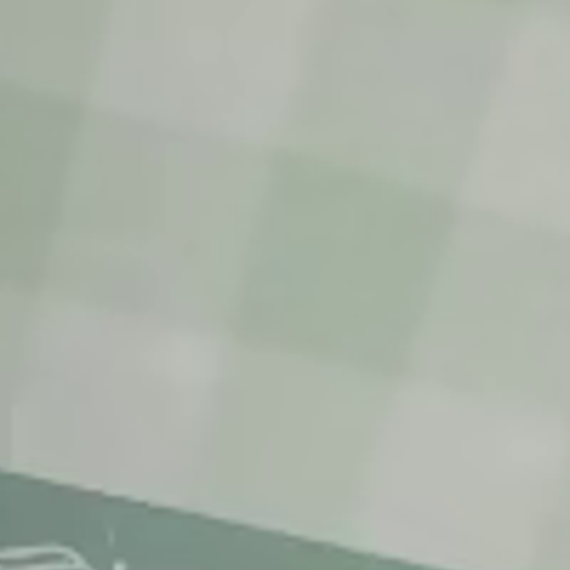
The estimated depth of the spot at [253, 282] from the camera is 11.0 inches.
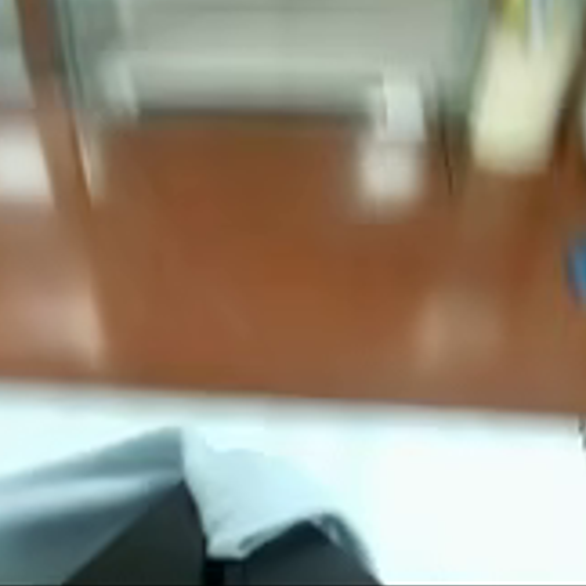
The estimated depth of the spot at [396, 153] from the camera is 52.2 inches.
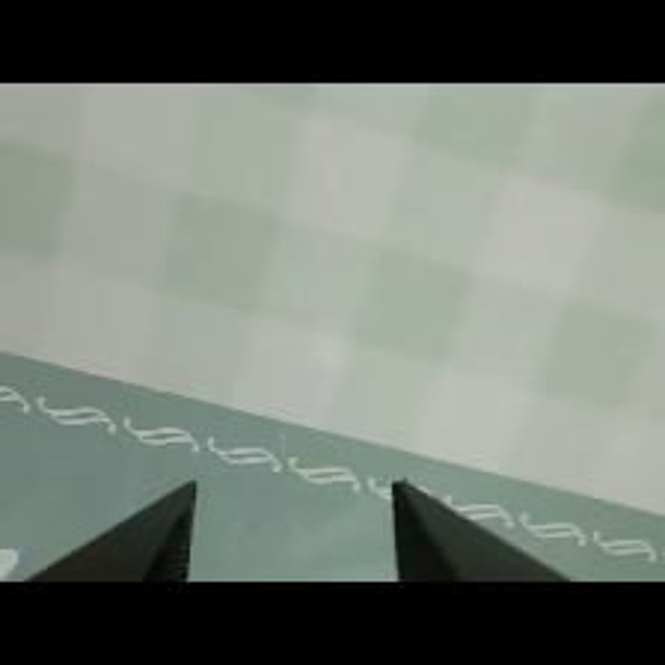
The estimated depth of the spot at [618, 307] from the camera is 10.9 inches.
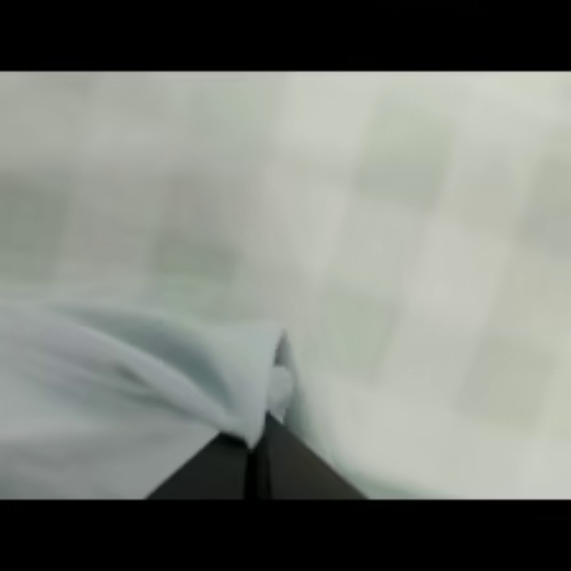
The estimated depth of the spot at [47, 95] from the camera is 10.0 inches.
